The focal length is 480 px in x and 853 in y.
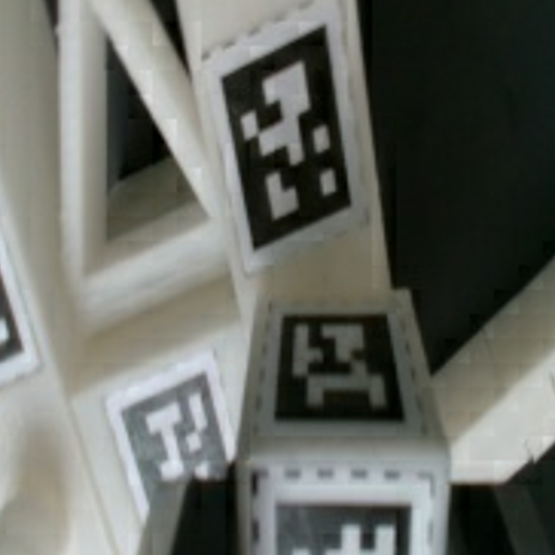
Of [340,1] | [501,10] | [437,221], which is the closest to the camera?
[340,1]

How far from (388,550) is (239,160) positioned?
1.98 inches

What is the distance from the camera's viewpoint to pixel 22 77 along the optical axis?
0.11m

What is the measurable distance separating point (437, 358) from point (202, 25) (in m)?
0.15

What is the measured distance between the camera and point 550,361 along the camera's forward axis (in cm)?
17.7

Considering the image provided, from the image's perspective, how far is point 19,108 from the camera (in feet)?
0.35

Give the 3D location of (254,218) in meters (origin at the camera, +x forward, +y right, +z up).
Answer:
(0.098, -0.005, 0.007)

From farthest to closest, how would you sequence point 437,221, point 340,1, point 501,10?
point 437,221
point 501,10
point 340,1

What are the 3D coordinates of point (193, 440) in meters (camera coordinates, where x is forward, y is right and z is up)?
(0.112, -0.019, -0.021)

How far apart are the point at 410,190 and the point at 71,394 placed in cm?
13.4

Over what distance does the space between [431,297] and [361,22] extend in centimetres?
7.3

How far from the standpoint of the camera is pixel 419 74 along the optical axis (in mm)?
182

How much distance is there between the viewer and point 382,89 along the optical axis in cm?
18.5

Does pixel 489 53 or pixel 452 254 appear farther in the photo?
pixel 452 254

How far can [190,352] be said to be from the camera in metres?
0.11

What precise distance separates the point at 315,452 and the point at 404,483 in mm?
12

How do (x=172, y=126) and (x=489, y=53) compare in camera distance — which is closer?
(x=172, y=126)

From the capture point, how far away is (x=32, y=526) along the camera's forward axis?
11.2 cm

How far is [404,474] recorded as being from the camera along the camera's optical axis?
65mm

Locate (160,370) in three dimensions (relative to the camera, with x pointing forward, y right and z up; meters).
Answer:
(0.108, -0.026, -0.012)

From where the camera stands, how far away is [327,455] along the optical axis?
6.5 centimetres

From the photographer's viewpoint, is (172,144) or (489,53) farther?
(489,53)

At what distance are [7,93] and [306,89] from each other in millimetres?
64
